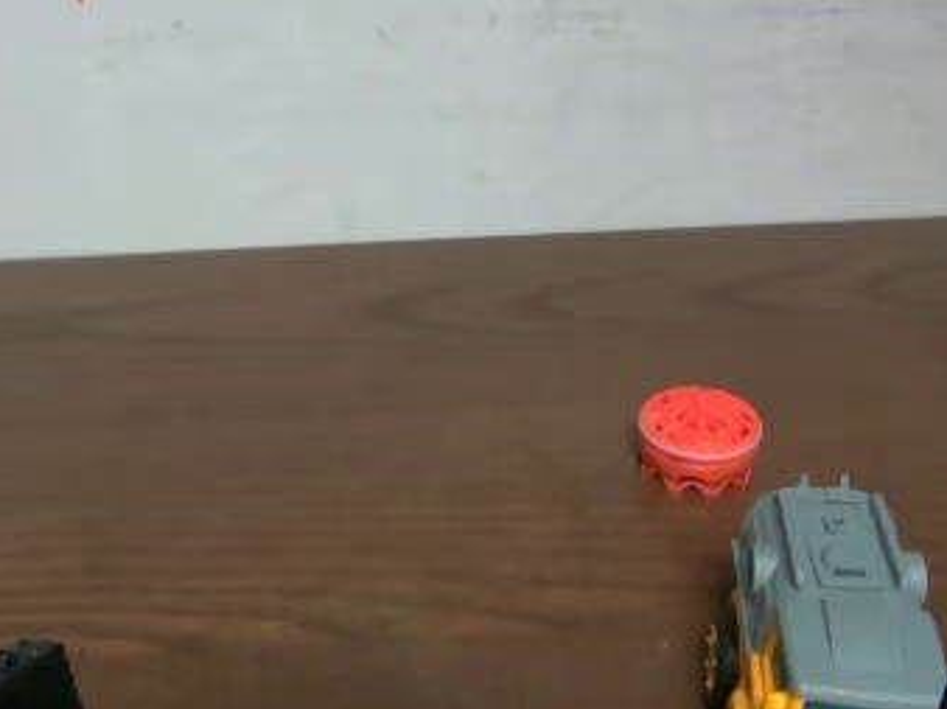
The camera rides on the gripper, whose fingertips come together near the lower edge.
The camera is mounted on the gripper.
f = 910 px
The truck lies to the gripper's right.
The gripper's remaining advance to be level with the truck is 99 millimetres.
